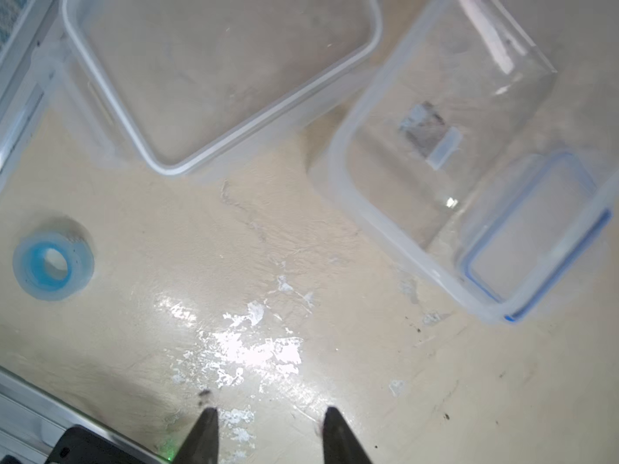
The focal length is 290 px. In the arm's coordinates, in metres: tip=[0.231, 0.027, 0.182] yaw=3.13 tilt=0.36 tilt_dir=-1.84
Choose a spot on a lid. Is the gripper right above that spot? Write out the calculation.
Lid: pixel (196, 69)
Going straight down, the gripper lands at: (254, 290)
Offset right in the picture ≈ -0.043 m
Offset up in the picture ≈ 0.167 m
Picture right, in the arm's axes = (cos(yaw), sin(yaw)) = (cos(3.13), sin(3.13)) = (-1.000, 0.012)
Picture up, in the arm's axes = (-sin(yaw), cos(yaw)) = (-0.012, -1.000)
Move = offset right × picture right + offset up × picture up = -0.043 × (-1.000, 0.012) + 0.167 × (-0.012, -1.000) = (0.041, -0.168) m
Target = tip + move = (0.231, 0.027) + (0.041, -0.168) = (0.272, -0.141) m
Length of the move = √(0.041² + (-0.168)²) = 0.173 m
Lined up (within 0.02 m)? 0.173 ≥ 0.02, so no
